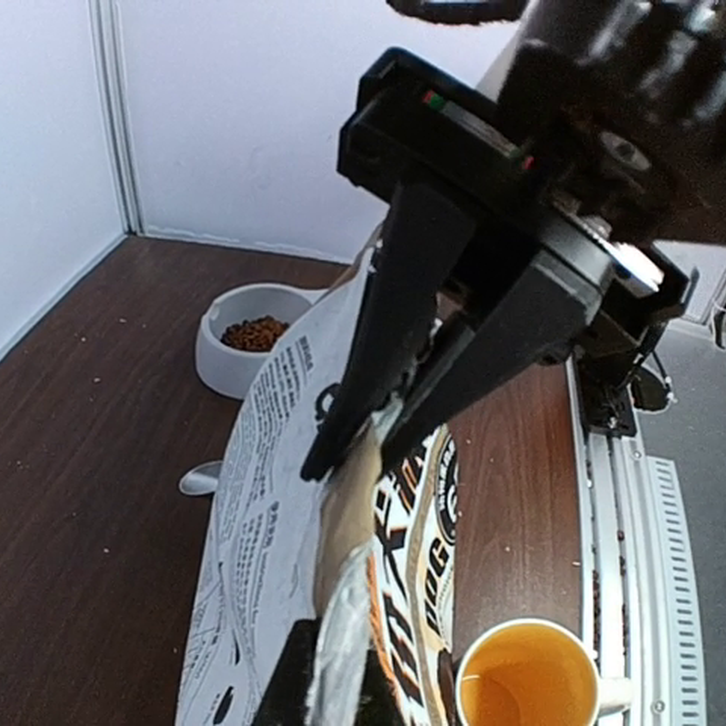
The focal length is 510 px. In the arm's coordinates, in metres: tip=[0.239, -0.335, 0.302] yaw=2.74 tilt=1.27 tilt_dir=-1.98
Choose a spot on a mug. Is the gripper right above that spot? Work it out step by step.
Mug: at (527, 673)
Going straight down, the gripper lands at: (328, 642)
Gap right in the picture ≈ 0.141 m
Gap up in the picture ≈ 0.049 m (as if seen from straight overhead; perspective puts the point's pixel below the landing spot)
Picture right, in the arm's axes = (cos(yaw), sin(yaw)) = (cos(2.74), sin(2.74)) = (-0.920, 0.391)
Picture up, in the arm's axes = (-sin(yaw), cos(yaw)) = (-0.391, -0.920)
Move = gap right × picture right + gap up × picture up = 0.141 × (-0.920, 0.391) + 0.049 × (-0.391, -0.920) = (-0.149, 0.010) m
Target = tip + move = (0.239, -0.335) + (-0.149, 0.010) = (0.090, -0.325) m
Distance to move = √((-0.149)² + 0.010²) = 0.149 m
Lined up (within 0.02 m)? 0.149 ≥ 0.02, so no
